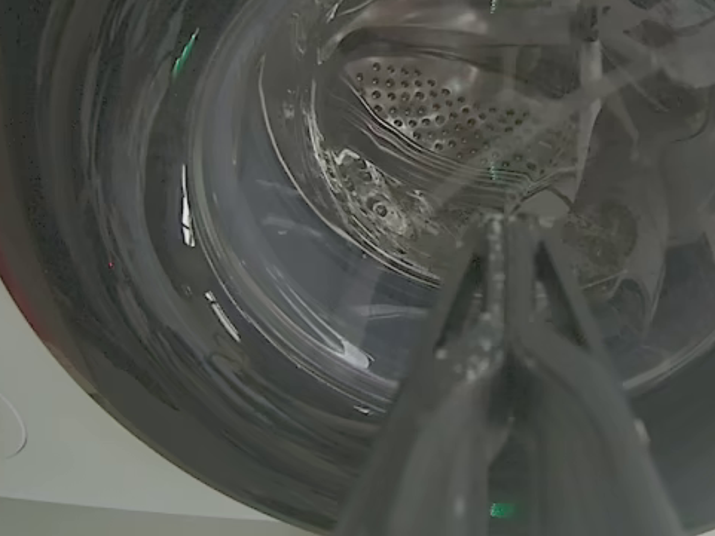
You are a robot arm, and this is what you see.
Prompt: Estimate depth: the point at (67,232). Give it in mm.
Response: Approximately 417 millimeters.

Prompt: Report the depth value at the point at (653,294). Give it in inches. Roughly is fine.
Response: Approximately 16 inches.

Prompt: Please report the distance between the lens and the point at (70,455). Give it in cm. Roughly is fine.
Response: Approximately 62 centimeters.

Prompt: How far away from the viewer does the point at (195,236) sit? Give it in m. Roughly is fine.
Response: Approximately 0.43 meters.

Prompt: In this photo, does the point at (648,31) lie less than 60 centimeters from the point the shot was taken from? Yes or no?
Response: Yes.

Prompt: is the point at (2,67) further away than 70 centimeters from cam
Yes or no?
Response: No.

